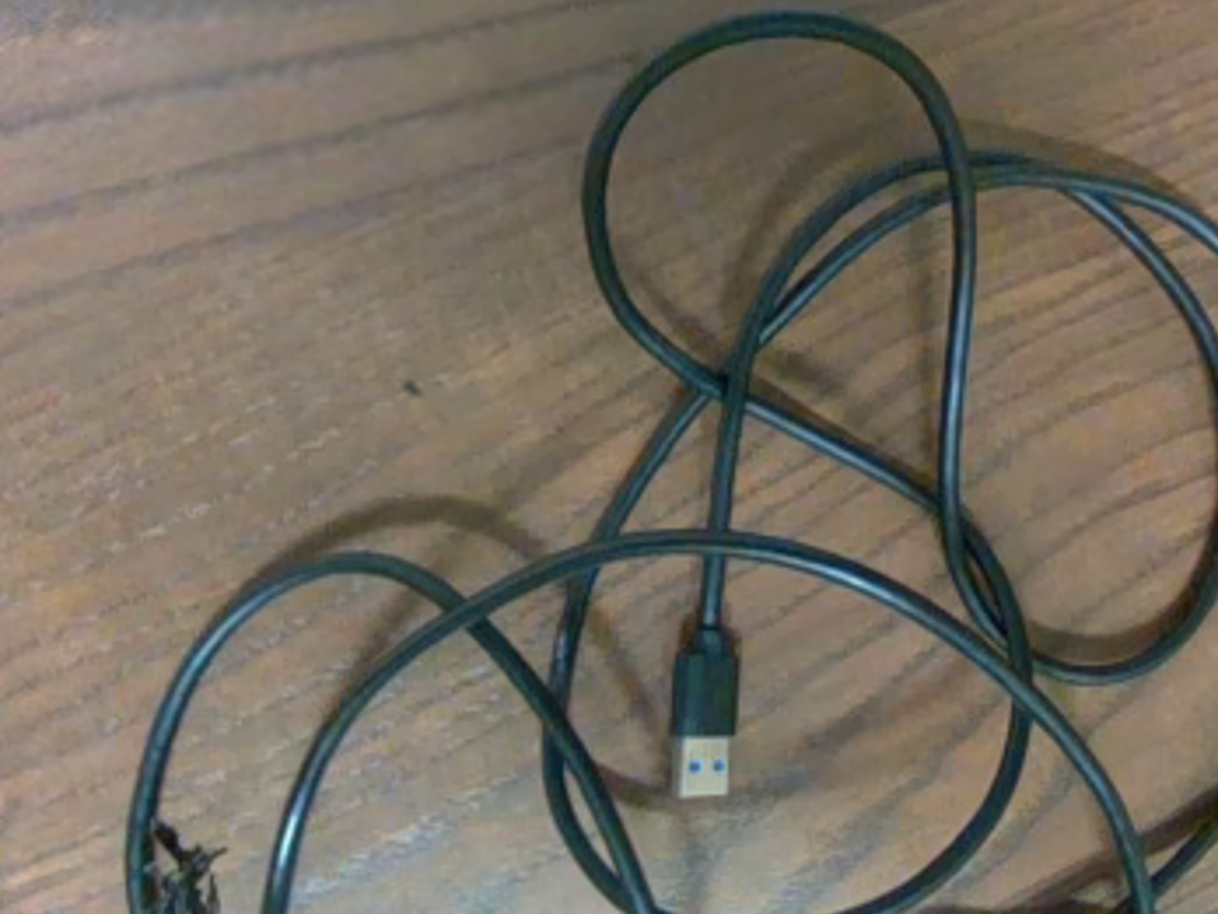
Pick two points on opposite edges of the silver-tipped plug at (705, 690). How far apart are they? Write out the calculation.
Real size ≈ 3.7 cm
Edges: (705, 625), (705, 796)
Apparent size = 796 − 625 = 171 px
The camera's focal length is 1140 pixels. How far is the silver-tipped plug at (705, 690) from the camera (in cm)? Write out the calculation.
Distance = focal length × real size ÷ apparent size = 1140 × 3.7 ÷ 171 = 24.7 cm
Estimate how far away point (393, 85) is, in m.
0.25
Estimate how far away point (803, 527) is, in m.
0.25
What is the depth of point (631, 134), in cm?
25.5
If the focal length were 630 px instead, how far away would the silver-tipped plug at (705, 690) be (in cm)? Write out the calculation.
Distance = focal length × real size ÷ apparent size = 630 × 3.7 ÷ 171 = 13.6 cm
